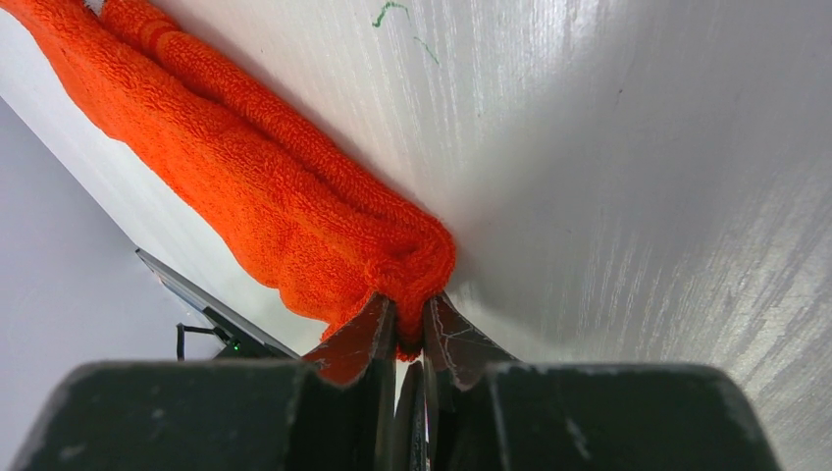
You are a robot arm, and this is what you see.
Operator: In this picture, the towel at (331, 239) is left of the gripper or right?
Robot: Left.
